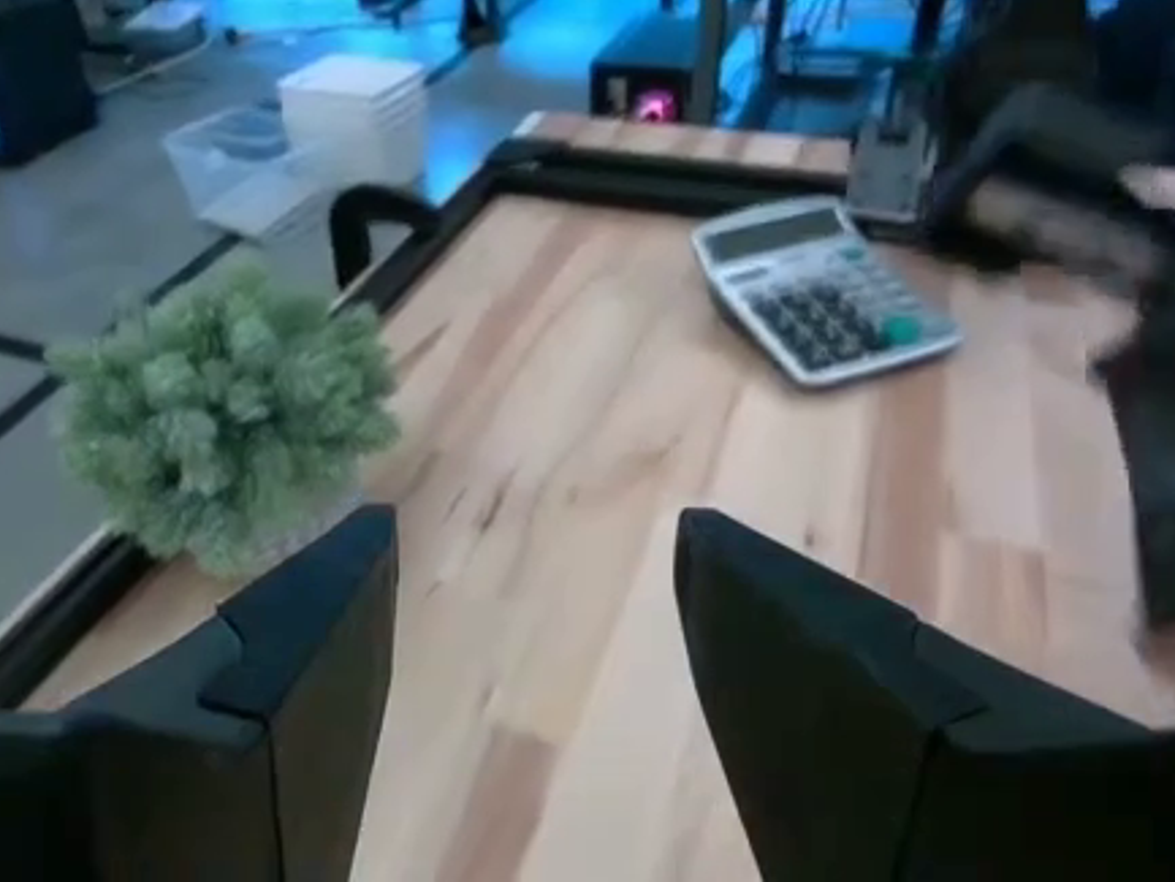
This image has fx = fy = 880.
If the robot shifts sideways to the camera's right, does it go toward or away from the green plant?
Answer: away from
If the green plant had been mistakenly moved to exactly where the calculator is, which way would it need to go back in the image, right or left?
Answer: left
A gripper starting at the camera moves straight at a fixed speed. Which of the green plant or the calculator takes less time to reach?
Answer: the green plant
